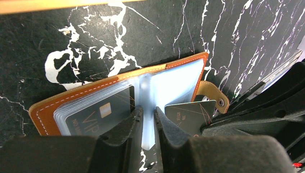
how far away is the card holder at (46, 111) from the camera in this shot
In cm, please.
About 9.3 centimeters.

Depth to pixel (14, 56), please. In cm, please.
About 7.5 centimeters.

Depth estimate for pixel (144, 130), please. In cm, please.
About 15.6 centimeters.

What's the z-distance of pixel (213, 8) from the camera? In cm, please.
About 14.1 centimeters.

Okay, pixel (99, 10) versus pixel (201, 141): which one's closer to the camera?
Pixel (201, 141).

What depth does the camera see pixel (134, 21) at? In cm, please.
About 10.2 centimeters.

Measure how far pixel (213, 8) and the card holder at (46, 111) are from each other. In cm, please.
About 15.6 centimeters.

